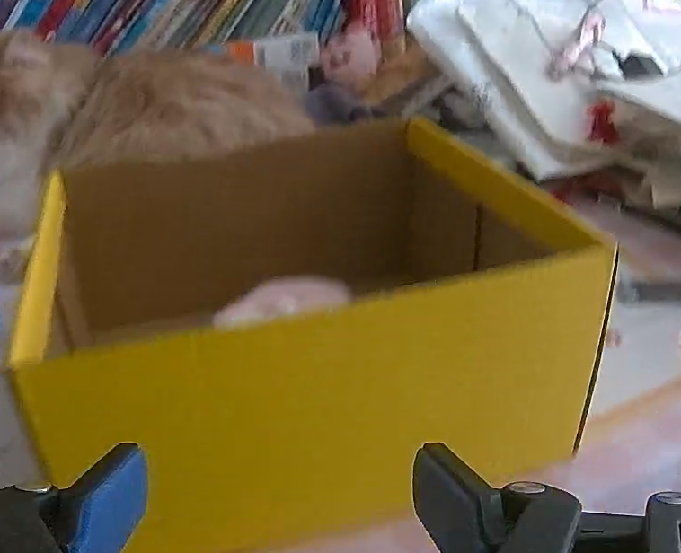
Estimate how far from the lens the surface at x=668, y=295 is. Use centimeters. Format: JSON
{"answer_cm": 44.9}
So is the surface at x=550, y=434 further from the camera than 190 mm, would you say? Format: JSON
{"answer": true}
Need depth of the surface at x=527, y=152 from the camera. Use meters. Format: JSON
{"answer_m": 0.580}
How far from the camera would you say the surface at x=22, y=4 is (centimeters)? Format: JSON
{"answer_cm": 68.6}
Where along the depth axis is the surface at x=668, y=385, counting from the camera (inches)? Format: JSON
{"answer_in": 14.3}
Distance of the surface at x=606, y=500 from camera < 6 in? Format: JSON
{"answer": false}
